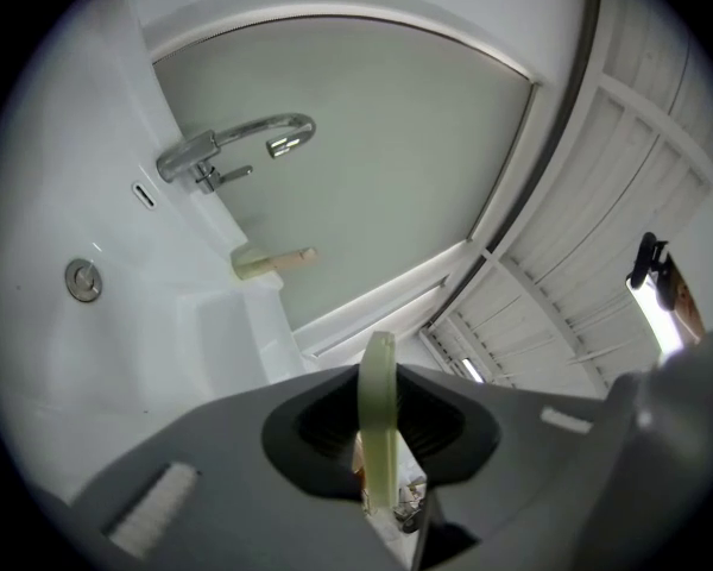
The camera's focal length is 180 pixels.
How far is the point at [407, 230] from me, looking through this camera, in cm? About 105.5 centimetres.
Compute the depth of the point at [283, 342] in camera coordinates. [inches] Somewhere near 20.2 inches.
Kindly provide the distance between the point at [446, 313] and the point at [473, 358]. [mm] Around 1044 millimetres.
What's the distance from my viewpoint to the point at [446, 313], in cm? 308.1 centimetres from the camera.
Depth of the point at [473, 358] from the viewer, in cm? Close to 286.1 centimetres.
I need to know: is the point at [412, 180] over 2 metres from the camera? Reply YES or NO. NO
